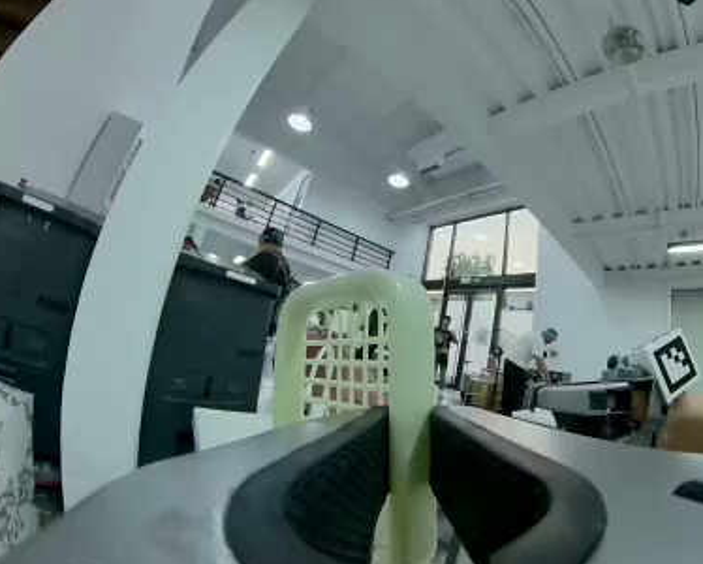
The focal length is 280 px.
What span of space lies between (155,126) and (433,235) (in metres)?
7.514

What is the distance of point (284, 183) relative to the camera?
6.815m

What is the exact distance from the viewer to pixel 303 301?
0.145 metres

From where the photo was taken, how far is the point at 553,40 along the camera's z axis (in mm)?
1006

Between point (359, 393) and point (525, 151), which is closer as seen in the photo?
point (359, 393)

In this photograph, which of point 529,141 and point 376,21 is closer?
point 376,21

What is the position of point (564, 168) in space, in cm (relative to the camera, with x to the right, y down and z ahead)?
(183.1, -100.2, 193.8)

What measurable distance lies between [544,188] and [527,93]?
108.0 cm

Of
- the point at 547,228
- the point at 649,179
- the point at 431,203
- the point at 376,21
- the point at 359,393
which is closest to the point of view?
the point at 359,393

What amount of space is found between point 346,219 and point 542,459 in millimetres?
7656

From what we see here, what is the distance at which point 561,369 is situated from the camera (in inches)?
144.89

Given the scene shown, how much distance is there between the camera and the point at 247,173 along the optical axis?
6264 millimetres

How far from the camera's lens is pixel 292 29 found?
930mm

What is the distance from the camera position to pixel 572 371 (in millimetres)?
3525

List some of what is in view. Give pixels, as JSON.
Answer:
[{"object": "soap dish", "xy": [354, 356]}]

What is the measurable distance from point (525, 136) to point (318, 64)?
3.502 metres

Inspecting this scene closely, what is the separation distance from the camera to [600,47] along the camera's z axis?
90.2 cm

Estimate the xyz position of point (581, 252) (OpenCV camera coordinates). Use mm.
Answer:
(3015, -371, 2995)
